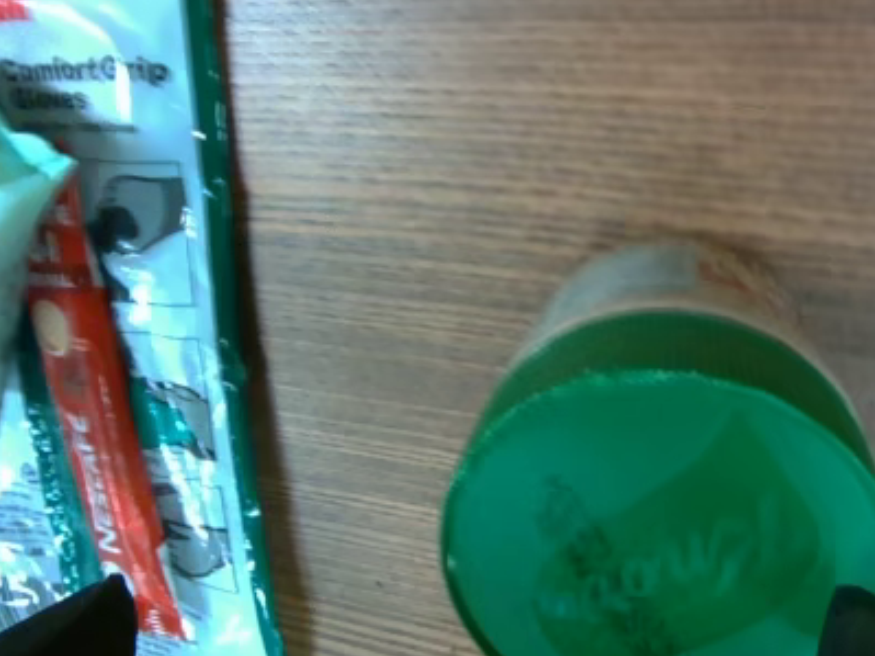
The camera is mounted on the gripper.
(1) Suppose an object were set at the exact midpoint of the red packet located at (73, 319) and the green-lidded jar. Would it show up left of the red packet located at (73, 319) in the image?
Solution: No.
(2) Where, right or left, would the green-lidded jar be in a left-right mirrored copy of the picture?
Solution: Left.
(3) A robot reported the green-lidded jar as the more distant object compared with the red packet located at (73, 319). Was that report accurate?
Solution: No.
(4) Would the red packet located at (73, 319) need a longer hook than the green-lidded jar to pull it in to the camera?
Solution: Yes.
